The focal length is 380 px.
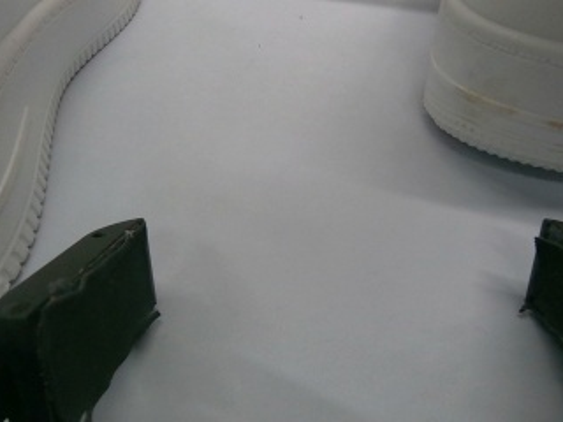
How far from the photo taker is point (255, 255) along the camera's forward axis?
109 millimetres

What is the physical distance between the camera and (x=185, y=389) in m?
0.087

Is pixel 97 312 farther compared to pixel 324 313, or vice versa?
pixel 324 313

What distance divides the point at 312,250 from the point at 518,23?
82 millimetres

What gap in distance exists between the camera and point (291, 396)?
0.279ft

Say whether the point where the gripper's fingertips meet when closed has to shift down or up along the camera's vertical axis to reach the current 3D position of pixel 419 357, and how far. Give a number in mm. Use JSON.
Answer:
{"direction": "down", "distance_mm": 28}

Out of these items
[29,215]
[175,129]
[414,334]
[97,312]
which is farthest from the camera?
[175,129]

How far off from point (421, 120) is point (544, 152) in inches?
1.77

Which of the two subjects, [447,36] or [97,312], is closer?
[97,312]

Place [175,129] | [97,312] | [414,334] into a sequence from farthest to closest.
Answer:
[175,129] → [414,334] → [97,312]

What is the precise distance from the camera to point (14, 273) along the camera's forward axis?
104 mm

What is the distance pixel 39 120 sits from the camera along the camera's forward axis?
0.435ft

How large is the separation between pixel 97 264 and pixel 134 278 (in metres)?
0.011

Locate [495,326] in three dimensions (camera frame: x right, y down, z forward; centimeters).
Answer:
(5.4, 2.9, 9.2)

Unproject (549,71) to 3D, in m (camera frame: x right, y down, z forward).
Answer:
(0.071, -0.037, 0.097)

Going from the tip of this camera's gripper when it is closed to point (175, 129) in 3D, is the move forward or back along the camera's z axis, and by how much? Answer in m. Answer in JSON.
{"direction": "forward", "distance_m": 0.033}

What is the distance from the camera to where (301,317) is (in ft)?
0.317

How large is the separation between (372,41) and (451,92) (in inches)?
2.97

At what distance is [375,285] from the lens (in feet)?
0.330

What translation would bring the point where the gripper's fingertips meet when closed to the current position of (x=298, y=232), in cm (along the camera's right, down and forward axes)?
(-1.1, 0.0, 0.1)

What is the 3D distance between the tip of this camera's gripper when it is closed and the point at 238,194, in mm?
34

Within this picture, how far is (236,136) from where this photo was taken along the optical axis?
141 millimetres

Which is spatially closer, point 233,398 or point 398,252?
point 233,398

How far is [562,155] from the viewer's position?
0.108m

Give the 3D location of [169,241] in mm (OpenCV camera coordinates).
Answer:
(-32, 9, 113)

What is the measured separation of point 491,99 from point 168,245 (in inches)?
4.11

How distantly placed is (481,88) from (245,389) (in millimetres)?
105
